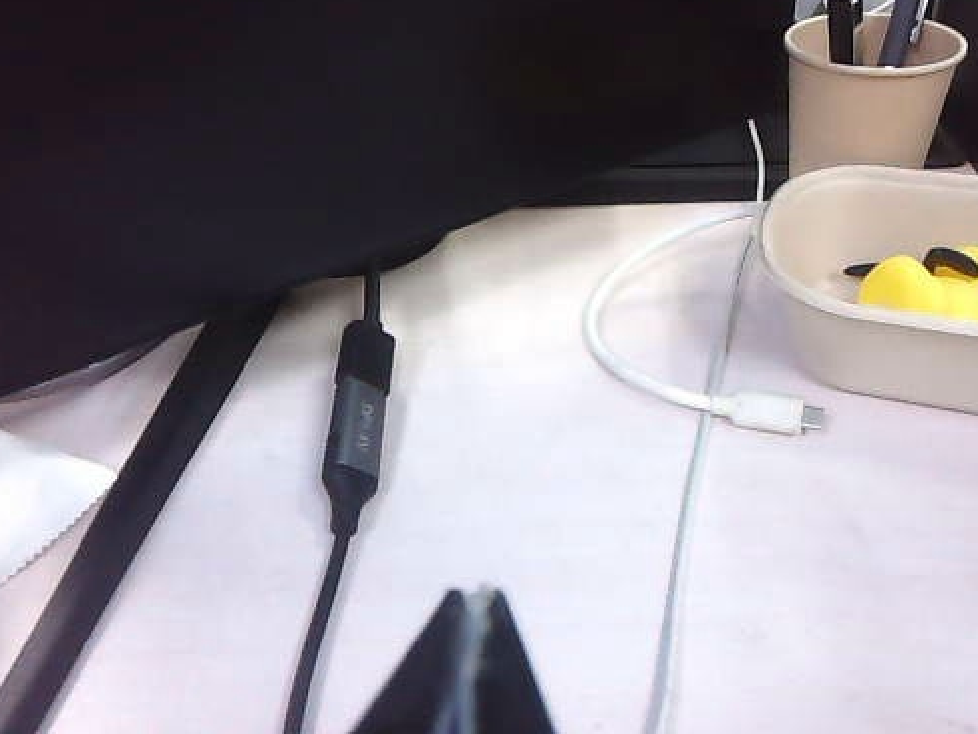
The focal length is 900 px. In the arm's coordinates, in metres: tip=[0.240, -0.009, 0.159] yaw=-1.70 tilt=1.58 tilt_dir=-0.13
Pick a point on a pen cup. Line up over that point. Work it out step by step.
Pen cup: at (873, 90)
Where the gripper would land: below the picture
Gap right in the picture ≈ 0.130 m
Gap up in the picture ≈ 0.295 m
Picture right, in the arm's axes = (cos(yaw), sin(yaw)) = (cos(-1.70), sin(-1.70)) = (-0.129, -0.992)
Picture up, in the arm's axes = (-sin(yaw), cos(yaw)) = (0.992, -0.129)
Move = gap right × picture right + gap up × picture up = 0.130 × (-0.129, -0.992) + 0.295 × (0.992, -0.129) = (0.276, -0.167) m
Goal = tip + move = (0.240, -0.009) + (0.276, -0.167) = (0.516, -0.176) m
Distance to move = √(0.276² + (-0.167)²) = 0.323 m
Lined up already (within 0.02 m)? 0.323 ≥ 0.02, so no
